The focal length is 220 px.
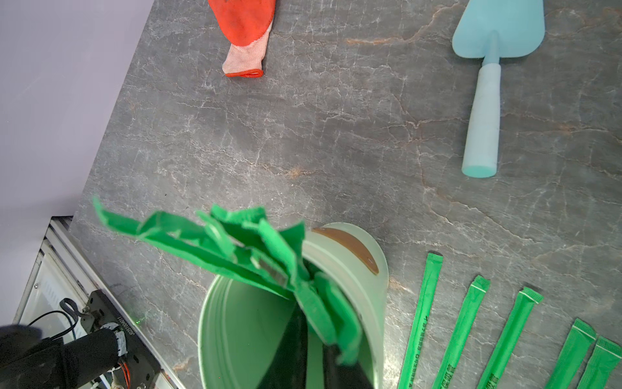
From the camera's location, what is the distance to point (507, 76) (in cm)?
21.6

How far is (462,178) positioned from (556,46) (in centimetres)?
13.9

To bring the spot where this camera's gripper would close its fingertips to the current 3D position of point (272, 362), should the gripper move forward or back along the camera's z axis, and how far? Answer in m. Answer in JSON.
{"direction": "back", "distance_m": 0.031}

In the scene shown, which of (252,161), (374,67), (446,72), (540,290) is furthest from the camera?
(252,161)

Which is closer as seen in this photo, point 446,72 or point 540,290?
point 540,290

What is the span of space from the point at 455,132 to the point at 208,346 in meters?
0.272

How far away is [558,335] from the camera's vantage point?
0.623 feet

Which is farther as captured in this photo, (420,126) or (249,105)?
(249,105)

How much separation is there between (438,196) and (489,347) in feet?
0.452

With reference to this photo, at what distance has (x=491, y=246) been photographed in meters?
0.210

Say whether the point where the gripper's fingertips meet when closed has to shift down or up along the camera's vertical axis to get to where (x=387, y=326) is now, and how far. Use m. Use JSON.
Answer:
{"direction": "down", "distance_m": 0.088}

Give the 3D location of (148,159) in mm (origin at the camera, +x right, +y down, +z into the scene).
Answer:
(-290, -48, 385)

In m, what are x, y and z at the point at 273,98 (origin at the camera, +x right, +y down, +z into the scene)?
(-0.054, -0.118, 0.305)

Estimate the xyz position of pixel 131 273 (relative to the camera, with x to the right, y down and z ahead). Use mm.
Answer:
(-319, 138, 382)

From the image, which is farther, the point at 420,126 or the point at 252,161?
the point at 252,161

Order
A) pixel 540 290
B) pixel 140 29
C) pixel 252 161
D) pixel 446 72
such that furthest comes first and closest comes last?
pixel 140 29 → pixel 252 161 → pixel 446 72 → pixel 540 290

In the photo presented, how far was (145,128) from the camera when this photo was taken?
1.289 ft

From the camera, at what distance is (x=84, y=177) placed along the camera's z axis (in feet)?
1.507

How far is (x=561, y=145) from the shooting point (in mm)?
198

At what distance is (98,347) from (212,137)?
0.349 m

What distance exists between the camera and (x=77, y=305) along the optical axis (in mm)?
422

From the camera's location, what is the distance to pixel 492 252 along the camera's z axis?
21.0 centimetres

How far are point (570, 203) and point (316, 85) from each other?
0.278 metres

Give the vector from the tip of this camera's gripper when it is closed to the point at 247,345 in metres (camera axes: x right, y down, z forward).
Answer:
(-0.046, 0.050, 0.056)

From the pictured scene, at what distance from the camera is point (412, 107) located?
243 mm

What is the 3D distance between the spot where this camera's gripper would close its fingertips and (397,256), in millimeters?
170

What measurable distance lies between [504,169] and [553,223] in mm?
58
